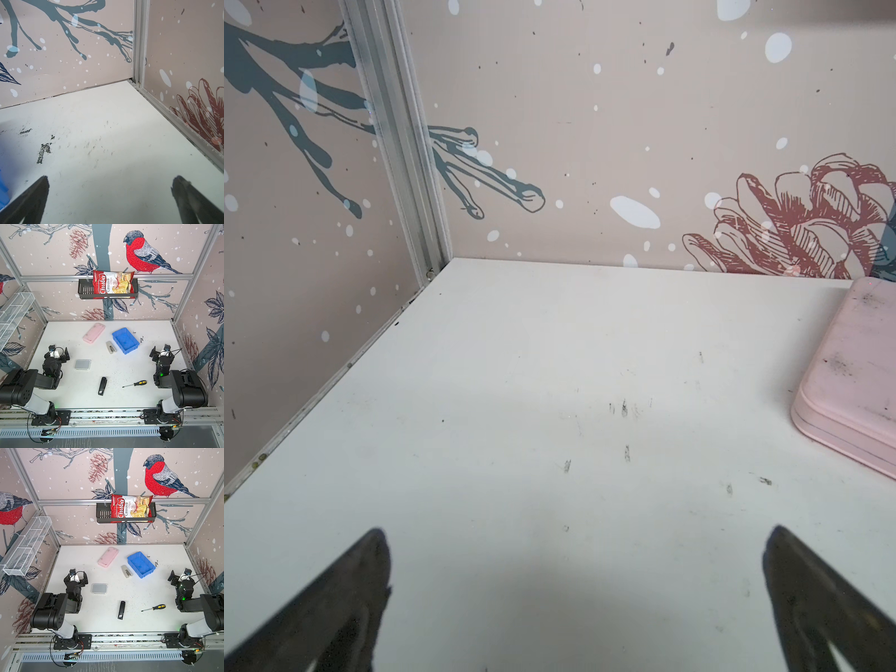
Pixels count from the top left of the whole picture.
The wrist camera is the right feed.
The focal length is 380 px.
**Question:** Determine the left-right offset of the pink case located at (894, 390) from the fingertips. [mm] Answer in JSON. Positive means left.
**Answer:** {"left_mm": -208}

